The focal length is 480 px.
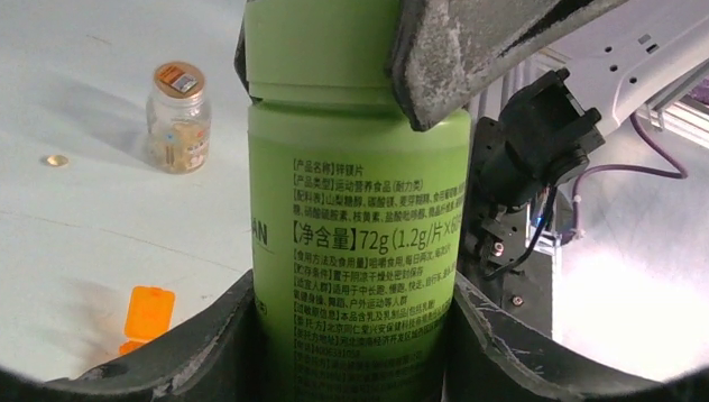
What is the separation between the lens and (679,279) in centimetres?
56.0

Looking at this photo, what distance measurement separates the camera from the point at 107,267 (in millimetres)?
375

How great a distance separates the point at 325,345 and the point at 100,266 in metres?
0.331

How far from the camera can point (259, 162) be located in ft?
0.338

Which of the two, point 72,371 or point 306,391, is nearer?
point 306,391

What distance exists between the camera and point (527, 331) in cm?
9.2

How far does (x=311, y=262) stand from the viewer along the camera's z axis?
10.1 centimetres

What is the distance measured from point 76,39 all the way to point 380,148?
50.0 centimetres

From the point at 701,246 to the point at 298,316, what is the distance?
67.8 centimetres

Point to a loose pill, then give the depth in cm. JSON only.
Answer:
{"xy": [55, 160], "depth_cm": 40.9}

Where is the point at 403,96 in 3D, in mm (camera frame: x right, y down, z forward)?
(8, -17, 79)

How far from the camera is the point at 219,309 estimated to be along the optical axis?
0.351 ft

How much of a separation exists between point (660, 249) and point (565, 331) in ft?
0.678

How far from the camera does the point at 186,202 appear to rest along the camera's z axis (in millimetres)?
425

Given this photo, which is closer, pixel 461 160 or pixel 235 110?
pixel 461 160

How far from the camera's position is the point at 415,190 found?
0.097 meters

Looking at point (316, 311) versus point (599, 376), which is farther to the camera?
point (316, 311)

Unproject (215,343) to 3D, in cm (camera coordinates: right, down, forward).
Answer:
(-2.5, 2.6, 8.8)
